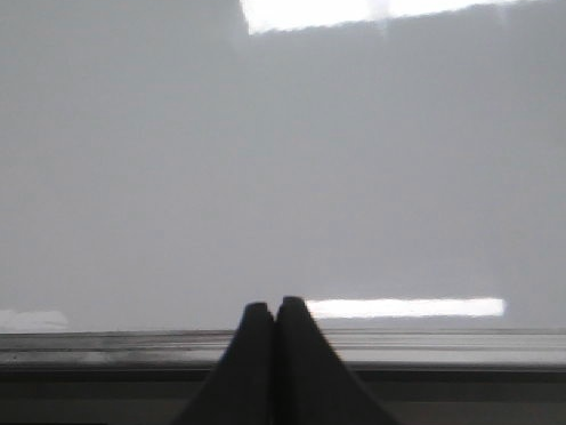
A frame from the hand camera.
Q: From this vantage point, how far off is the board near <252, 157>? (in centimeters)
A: 33.5
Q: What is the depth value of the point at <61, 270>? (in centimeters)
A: 34.6
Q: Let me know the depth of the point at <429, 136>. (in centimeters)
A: 31.9
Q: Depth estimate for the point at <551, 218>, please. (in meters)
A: 0.305
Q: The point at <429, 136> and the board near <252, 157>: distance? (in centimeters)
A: 10.4
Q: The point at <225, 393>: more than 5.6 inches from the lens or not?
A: no
